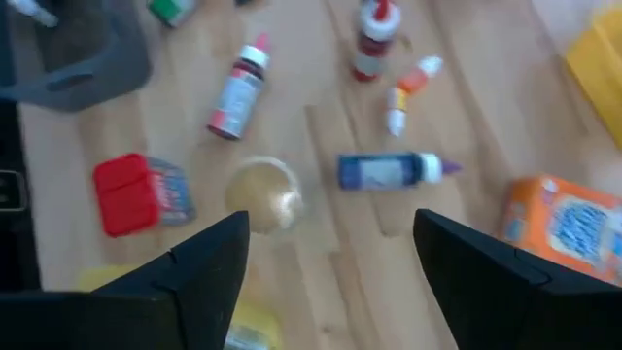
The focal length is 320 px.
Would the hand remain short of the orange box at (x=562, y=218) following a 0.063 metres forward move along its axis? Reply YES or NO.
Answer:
YES
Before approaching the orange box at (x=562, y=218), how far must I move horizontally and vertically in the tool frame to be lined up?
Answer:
right by 0.210 metres, then down by 0.078 metres
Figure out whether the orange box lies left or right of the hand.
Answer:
right
